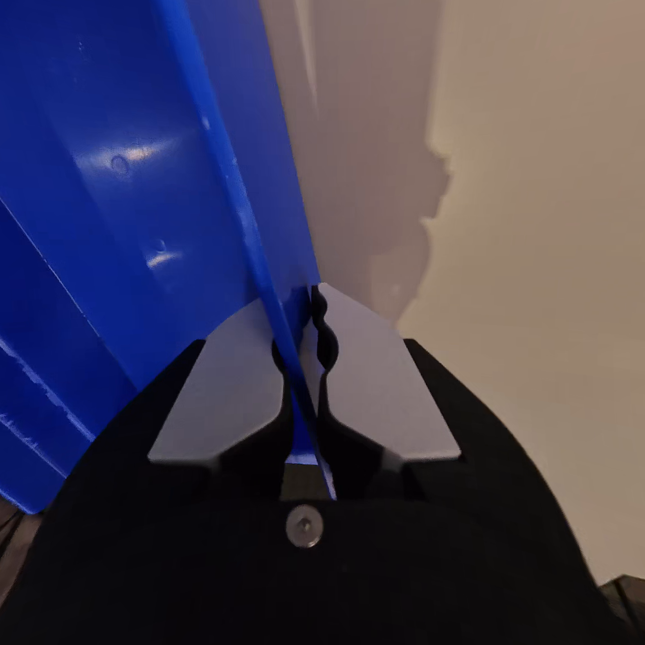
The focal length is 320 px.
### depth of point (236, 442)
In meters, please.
Roughly 0.067 meters

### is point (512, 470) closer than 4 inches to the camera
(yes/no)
Yes

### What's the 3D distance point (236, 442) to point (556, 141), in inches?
Roughly 6.6 inches

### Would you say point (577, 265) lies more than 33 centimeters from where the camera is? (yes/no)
No

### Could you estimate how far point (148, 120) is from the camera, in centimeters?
Roughly 14.4 centimeters

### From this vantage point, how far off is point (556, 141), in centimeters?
Roughly 13.3 centimeters

